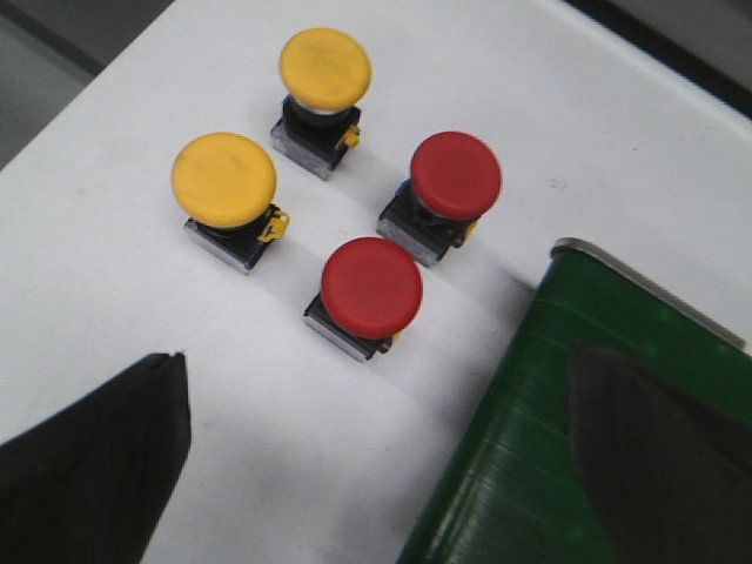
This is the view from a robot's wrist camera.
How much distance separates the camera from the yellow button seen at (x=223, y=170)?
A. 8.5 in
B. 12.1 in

A

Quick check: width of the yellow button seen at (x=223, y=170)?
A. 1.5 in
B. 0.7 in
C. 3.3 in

A

